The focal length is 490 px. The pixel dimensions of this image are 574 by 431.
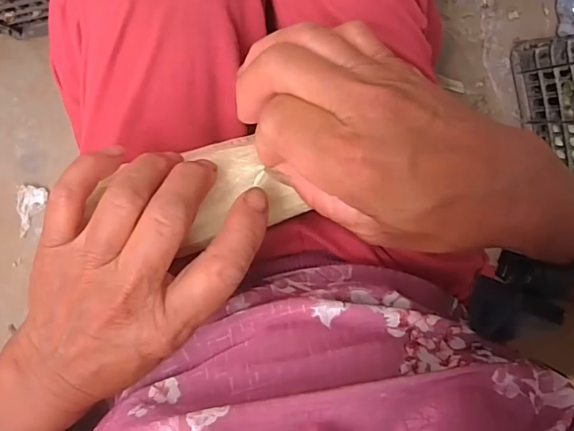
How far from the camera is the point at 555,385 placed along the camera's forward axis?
21.8 cm

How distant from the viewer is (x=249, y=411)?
0.200 m

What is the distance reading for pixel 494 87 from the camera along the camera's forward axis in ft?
2.236

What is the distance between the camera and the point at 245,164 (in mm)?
233

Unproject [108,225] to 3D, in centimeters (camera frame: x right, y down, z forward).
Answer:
(-7.1, 0.5, 18.7)

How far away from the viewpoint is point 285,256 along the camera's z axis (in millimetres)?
303

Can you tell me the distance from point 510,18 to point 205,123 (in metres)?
0.633

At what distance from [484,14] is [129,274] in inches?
26.67

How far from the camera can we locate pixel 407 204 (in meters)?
0.178

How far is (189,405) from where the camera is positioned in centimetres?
22.8

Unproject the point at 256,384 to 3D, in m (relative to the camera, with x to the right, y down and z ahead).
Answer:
(-0.013, 0.081, 0.223)

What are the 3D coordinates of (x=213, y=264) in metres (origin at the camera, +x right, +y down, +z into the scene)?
(-0.029, 0.020, 0.196)

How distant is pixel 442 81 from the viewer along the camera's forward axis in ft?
2.141

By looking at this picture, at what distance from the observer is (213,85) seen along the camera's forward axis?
0.813ft
